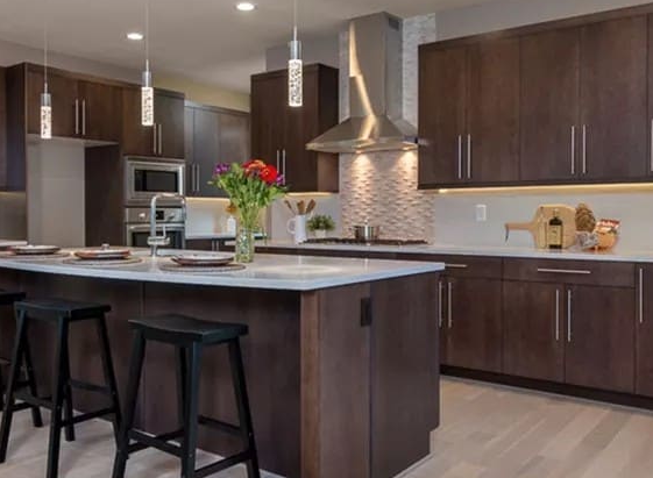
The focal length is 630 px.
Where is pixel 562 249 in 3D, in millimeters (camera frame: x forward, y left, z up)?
(4326, -1576, -67)

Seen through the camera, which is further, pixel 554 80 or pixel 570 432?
pixel 554 80

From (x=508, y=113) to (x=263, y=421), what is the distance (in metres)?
2.88

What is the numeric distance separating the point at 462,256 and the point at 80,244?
3957mm

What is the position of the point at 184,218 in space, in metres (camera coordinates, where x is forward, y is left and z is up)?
(6.62, 1.52, 0.22)

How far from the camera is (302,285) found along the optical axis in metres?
2.19

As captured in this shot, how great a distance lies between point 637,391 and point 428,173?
2033mm

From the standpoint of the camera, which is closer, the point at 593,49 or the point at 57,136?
the point at 593,49

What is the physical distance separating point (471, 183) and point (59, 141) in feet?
12.8

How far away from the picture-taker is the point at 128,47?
591 cm

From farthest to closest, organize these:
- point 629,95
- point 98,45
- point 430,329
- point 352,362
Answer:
point 98,45
point 629,95
point 430,329
point 352,362

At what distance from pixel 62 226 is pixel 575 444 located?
16.3ft

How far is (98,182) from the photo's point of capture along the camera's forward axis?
20.4 ft

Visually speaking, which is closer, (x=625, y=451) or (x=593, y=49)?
(x=625, y=451)

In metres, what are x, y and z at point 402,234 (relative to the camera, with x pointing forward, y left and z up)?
(5.33, -0.63, 0.04)

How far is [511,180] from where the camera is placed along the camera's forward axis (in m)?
4.51

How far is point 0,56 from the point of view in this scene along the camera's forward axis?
5.52 m

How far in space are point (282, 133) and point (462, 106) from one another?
1.72m

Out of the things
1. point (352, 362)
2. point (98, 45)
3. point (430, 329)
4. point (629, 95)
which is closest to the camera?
point (352, 362)

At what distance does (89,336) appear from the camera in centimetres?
341

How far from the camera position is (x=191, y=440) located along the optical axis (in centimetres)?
220

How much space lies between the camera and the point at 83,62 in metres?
6.30

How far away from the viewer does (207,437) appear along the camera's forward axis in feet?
9.82
